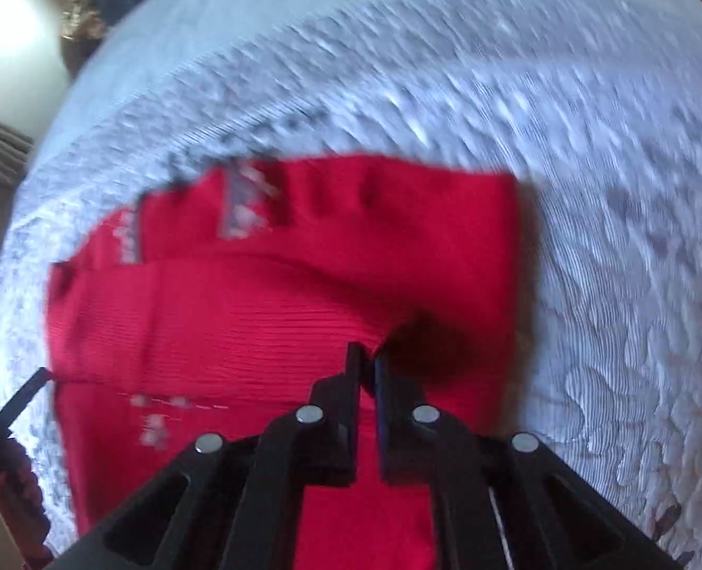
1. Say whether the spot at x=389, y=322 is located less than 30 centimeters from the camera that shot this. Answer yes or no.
Yes
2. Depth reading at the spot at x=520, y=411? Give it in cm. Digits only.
13.4
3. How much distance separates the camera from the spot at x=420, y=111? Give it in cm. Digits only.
20.2
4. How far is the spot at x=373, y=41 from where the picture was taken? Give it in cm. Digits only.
23.9
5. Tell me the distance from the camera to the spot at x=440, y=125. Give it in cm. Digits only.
19.4
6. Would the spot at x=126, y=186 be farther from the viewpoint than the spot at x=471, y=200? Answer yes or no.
Yes
